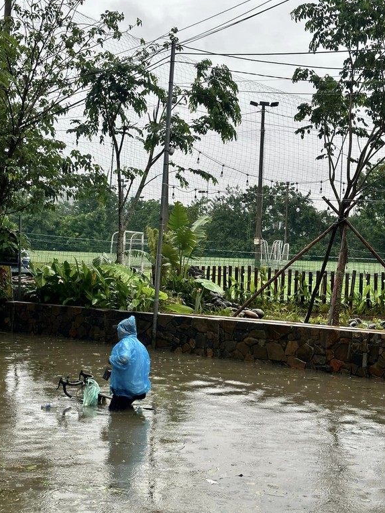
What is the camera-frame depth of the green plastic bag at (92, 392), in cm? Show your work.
Edges: (93, 378), (87, 406)
Real size across the view ≈ 32.0 cm
Size in the image = √((93 - 87)² + (406 - 378)²) = 29 px
Focal length ≈ 660 px
Distance from the camera = focal length · real size / size in the image = 660 · 32.0 / 29 = 728.3 cm
